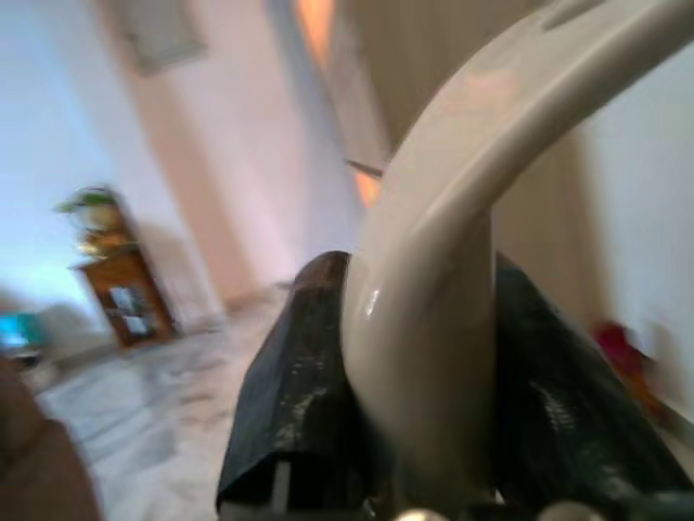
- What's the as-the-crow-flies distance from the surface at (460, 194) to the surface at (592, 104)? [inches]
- I'd say 1.1 in.
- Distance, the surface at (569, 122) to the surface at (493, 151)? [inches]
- Roughly 0.6 in.
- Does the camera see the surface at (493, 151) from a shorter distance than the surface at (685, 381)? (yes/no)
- Yes
